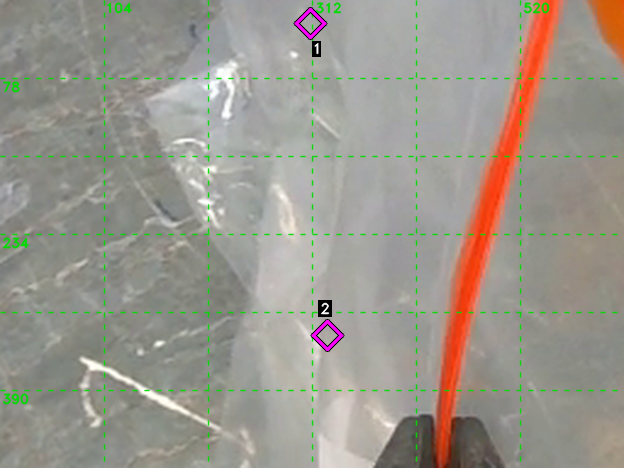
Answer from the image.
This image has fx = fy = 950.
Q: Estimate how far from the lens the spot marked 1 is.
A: About 15in.
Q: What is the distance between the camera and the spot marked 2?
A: About 13in.
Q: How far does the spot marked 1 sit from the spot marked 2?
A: About 5in.
